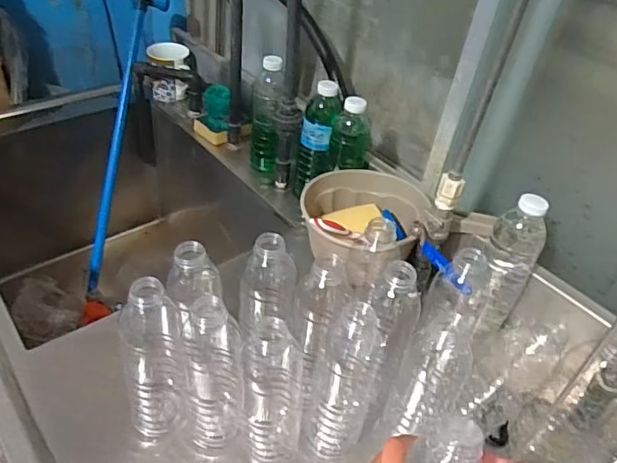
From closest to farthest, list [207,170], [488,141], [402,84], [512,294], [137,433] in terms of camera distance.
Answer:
[137,433] → [512,294] → [488,141] → [402,84] → [207,170]

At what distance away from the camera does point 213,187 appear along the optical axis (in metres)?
1.058

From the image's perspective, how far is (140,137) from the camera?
114.9 centimetres

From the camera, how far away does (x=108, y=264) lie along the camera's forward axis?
3.822ft

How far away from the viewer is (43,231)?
1.072 meters

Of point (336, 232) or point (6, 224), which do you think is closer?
point (336, 232)

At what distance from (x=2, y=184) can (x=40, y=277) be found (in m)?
0.273

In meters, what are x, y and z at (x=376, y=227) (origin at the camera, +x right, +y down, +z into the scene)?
(0.073, -0.005, 0.566)

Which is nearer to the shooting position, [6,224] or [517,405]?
[517,405]

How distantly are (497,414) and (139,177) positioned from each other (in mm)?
902

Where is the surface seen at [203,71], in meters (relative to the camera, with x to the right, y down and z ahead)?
(-0.232, -0.354, 1.132)

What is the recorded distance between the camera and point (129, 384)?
565 millimetres

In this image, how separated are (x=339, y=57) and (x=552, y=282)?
56.0 centimetres

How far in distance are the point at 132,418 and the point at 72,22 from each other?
102.2cm

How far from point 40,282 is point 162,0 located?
0.679 m

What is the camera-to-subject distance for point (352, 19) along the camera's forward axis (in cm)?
94.5

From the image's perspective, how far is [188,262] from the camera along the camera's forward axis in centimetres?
50.6

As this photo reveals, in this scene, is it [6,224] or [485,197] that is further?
[6,224]

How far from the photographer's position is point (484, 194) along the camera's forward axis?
2.618ft

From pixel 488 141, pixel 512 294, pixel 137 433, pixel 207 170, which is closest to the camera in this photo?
pixel 137 433

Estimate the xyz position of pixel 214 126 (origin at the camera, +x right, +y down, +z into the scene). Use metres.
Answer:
(-0.183, -0.205, 1.006)

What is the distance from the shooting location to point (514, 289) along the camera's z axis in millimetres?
700

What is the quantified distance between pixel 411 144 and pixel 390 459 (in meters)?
0.619
